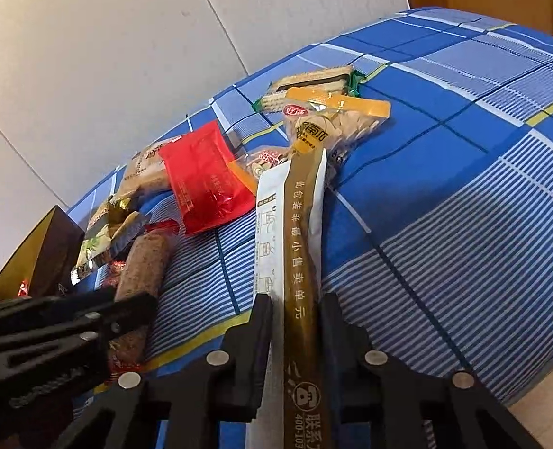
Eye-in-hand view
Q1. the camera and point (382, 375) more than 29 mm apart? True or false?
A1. True.

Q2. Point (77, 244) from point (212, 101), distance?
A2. Approximately 255 mm.

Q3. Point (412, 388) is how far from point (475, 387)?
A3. Approximately 20 mm.

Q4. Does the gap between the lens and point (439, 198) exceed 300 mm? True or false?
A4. False.

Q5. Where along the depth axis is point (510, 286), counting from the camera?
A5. Approximately 94 mm.

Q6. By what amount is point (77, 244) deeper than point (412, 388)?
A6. Approximately 216 mm.

